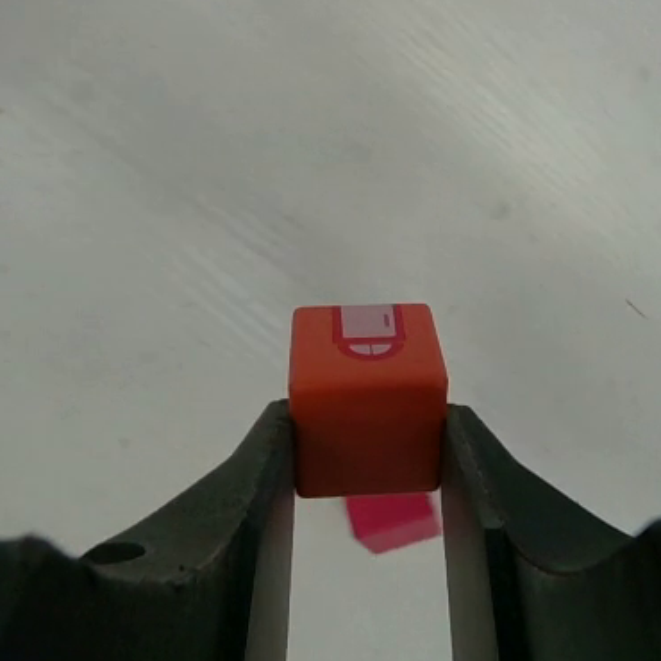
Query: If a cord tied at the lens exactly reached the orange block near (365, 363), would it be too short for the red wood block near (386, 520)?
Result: Yes
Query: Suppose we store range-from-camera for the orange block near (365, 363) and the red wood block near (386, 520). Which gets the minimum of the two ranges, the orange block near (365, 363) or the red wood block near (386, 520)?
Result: The orange block
